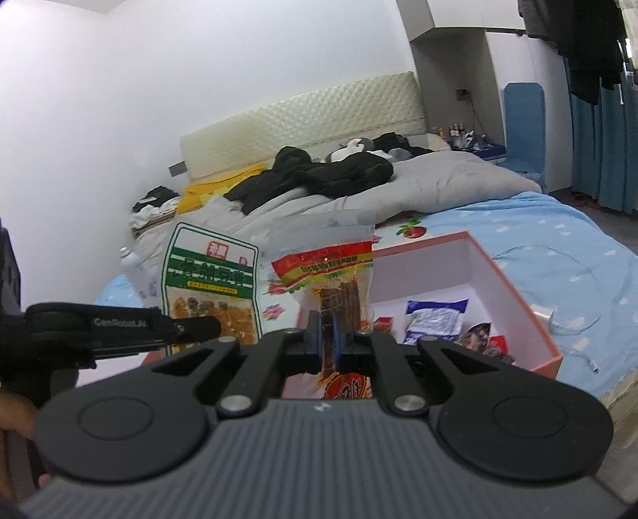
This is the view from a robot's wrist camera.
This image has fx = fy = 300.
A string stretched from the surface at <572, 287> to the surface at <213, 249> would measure 598 mm.
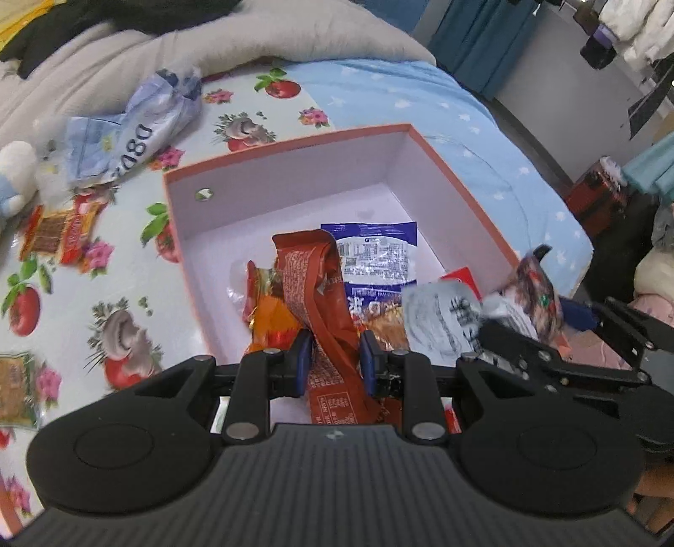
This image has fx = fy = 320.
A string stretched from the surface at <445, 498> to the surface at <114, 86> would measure 622 mm.
